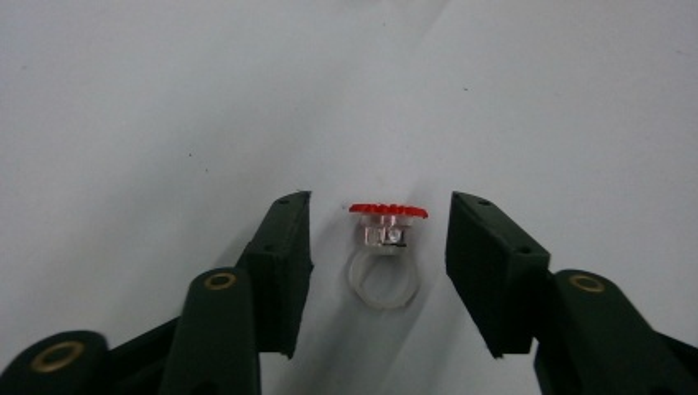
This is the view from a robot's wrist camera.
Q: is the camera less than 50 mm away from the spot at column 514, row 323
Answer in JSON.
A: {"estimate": false}
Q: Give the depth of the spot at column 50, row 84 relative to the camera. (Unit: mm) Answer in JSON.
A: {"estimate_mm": 130}
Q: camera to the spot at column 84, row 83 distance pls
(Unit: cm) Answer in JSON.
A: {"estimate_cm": 13.2}
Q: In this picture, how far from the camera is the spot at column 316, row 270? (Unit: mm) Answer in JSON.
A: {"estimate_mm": 121}
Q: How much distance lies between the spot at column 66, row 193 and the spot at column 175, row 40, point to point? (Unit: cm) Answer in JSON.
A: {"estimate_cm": 7.0}
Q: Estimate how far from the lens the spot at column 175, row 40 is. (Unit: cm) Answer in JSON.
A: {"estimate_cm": 14.2}
